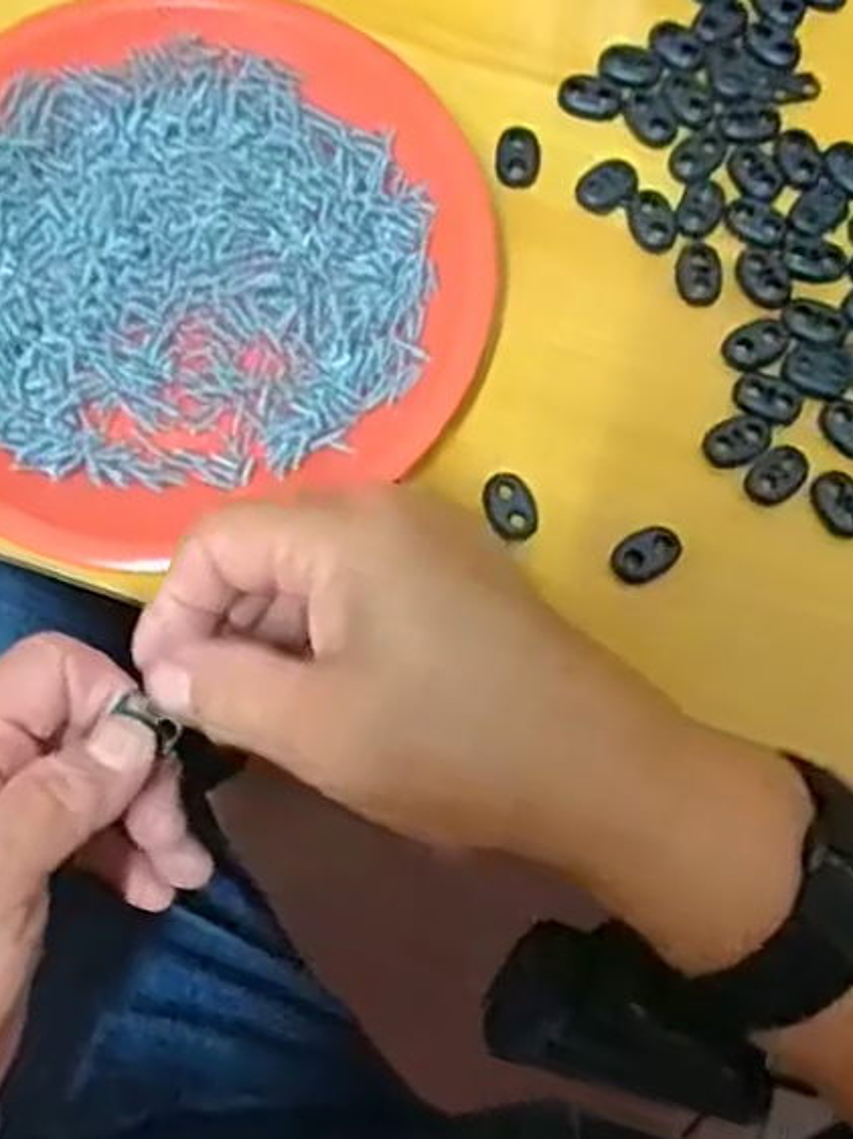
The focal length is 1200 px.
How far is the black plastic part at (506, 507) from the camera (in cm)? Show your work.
Endpoints: (510, 473), (510, 542)
True size ≈ 2.2 cm
Size in the image = 542 − 473 = 69 px
Depth = focal length × true size / size in the image = 1200 × 2.2 / 69 = 38.3 cm
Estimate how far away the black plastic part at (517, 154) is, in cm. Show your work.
Endpoints: (518, 126), (518, 189)
True size ≈ 2.1 cm
Size in the image = 189 − 126 = 63 px
Depth = focal length × true size / size in the image = 1200 × 2.1 / 63 = 40.0 cm
